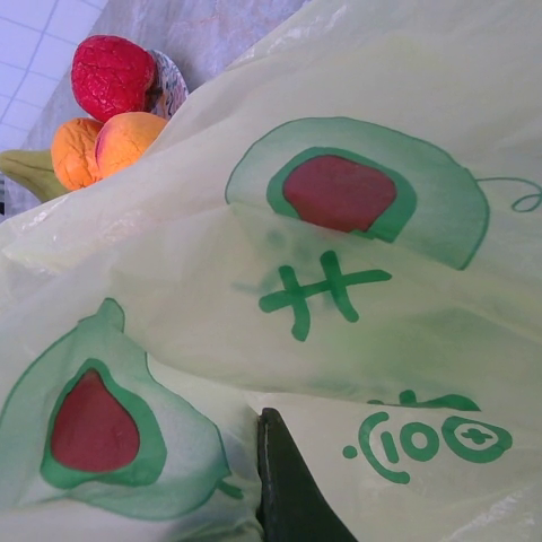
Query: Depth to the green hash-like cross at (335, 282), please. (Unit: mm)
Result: 177 mm
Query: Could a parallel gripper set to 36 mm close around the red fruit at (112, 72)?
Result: No
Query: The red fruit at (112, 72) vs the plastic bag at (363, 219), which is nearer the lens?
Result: The plastic bag
